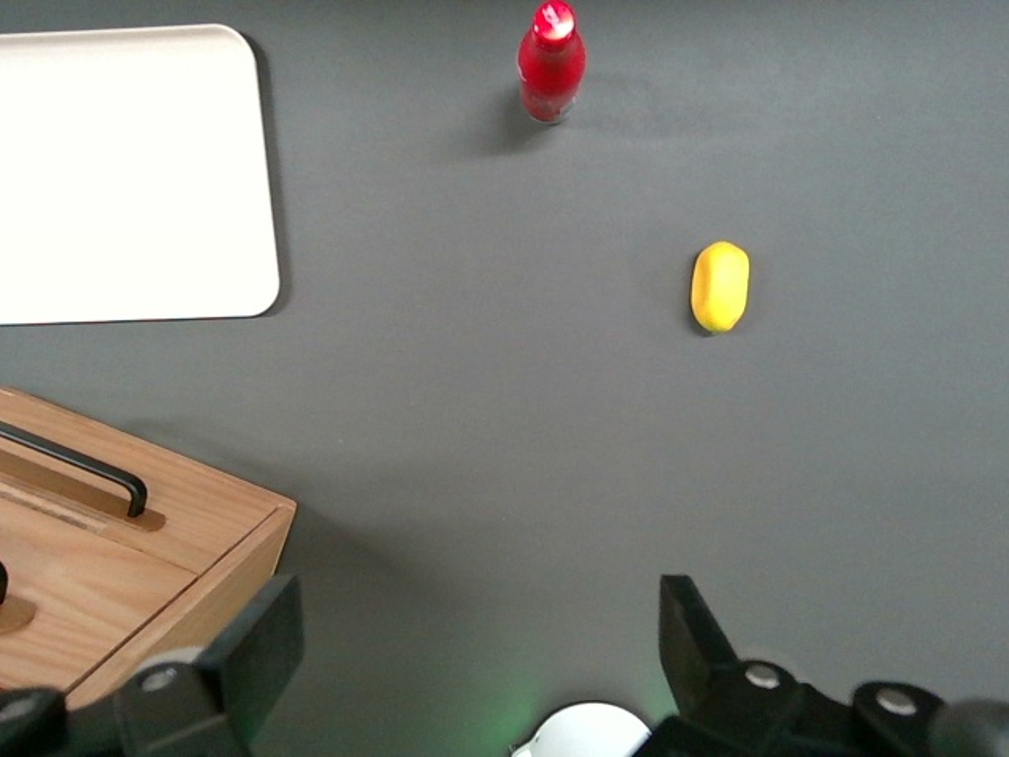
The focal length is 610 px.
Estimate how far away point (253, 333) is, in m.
0.610
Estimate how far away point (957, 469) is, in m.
0.620
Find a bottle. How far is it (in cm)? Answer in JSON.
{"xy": [552, 51], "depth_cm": 41.0}
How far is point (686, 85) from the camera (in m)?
0.556
